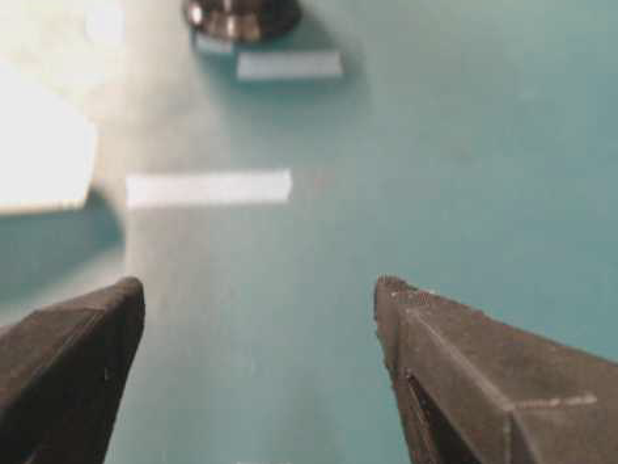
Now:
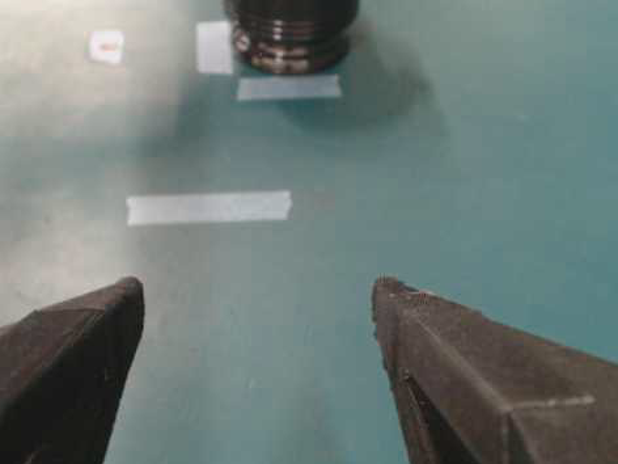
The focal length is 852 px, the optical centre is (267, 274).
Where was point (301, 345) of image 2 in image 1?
[301, 333]
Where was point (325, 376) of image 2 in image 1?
[325, 365]
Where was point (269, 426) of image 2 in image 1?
[268, 415]
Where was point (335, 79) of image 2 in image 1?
[337, 57]
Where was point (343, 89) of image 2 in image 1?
[343, 67]
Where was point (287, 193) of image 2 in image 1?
[287, 174]
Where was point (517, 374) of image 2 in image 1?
on the gripper
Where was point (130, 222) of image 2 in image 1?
[127, 204]
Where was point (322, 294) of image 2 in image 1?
[322, 281]
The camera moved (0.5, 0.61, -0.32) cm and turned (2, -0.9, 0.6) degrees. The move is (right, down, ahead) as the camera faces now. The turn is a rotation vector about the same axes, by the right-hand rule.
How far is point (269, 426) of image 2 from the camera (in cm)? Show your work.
In image 1: (268, 415)
Lens distortion: small
Without the rotation = (268, 415) rotated by (-2, 0.9, -0.6) degrees = (283, 446)
Parallax in y = 446 - 426 = 20 px
Pixels from centre = 446 - 274 = 172 px
Depth = (focal length * move down - pixels from centre * move ahead) / parallax = (852 * 0.61 - 172 * (-0.32)) / 20 = (519.72 - (-55.04)) / 20 = 574.76 / 20 = 28.7 cm
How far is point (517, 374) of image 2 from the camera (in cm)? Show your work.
In image 1: it moves with the camera, so can't triangulate
Depth by eye: about 10.1 cm
